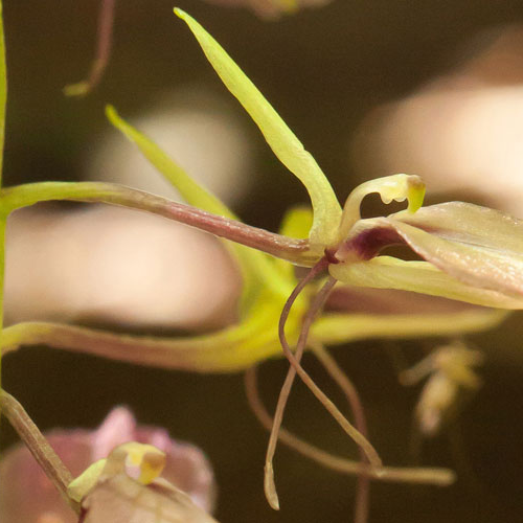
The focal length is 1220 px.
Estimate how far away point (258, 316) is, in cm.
5.9
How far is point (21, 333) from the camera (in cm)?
4.8
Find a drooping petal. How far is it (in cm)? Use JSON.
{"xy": [496, 252], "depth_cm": 3.9}
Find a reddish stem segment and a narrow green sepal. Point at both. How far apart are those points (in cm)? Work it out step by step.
Reddish stem segment: at (158, 207), depth ≈ 4.2 cm
Narrow green sepal: at (276, 137), depth ≈ 4.4 cm
Gap across the image ≈ 0.5 cm
Depth gap = 4.4 - 4.2 = 0.2 cm
Straight-line distance = sqrt(gap across the image^2 + depth gap^2) = sqrt(0.5^2 + 0.2^2) = 0.5 cm
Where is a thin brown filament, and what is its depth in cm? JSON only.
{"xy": [305, 380], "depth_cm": 4.3}
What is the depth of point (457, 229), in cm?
4.1
